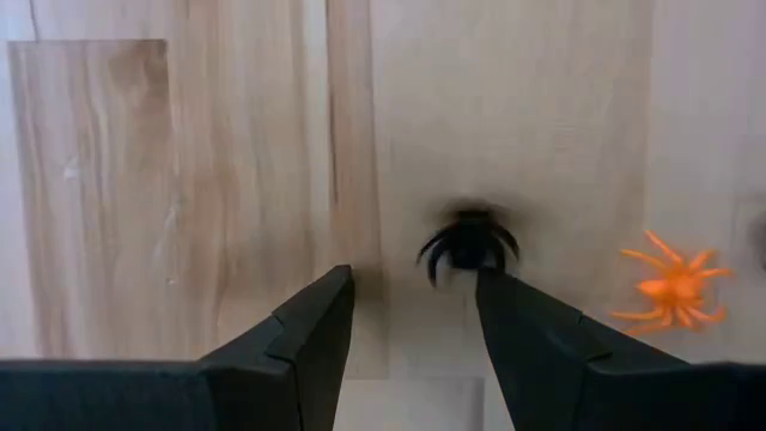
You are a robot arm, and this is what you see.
Which direction and how far sideways to align the fingertips with the orange spider trinket at <670, 285>?
(A) left 3 in
(B) right 3 in
B
Is my end effector aligned on the black spider trinket at <468, 244> inside 2 in?
(A) No
(B) Yes
B
Find the depth of the black spider trinket at <468, 244>.
(A) 1 in
(B) 2 in
(C) 4 in
(D) 8 in
C
How far off is the orange spider trinket at <670, 285> from whoever took this picture?
(A) 4 in
(B) 9 in
A
